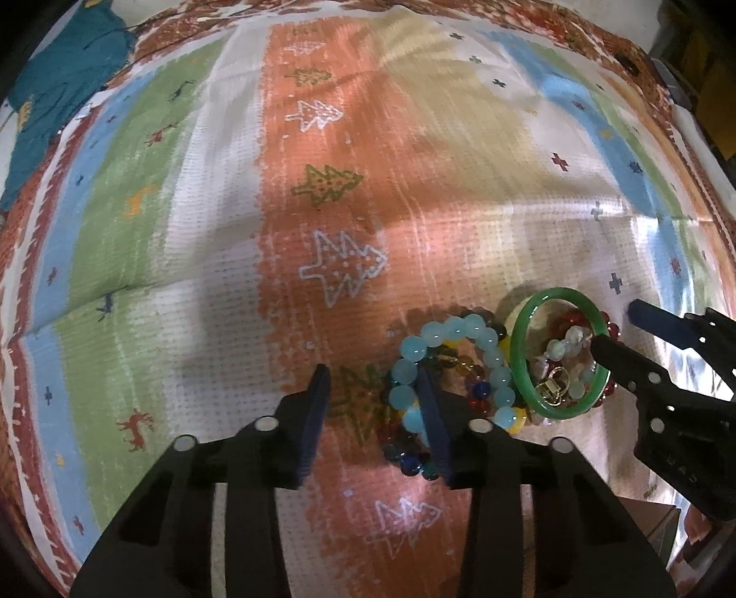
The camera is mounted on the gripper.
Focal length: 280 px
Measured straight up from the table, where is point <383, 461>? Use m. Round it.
approximately 0.00 m

